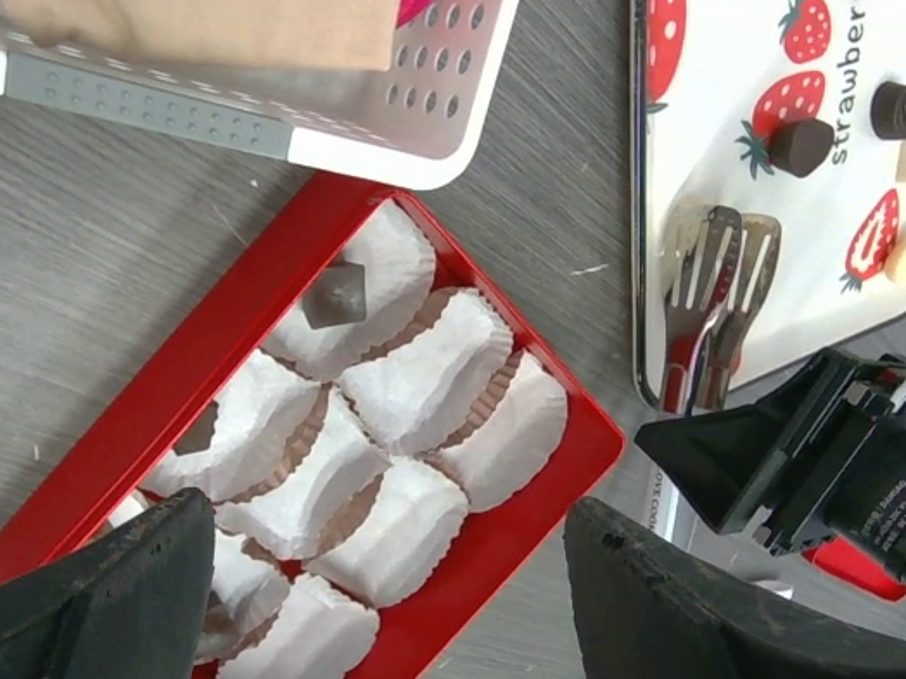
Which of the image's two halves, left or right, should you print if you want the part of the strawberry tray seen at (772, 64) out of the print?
left
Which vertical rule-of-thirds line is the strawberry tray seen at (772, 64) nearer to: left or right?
right
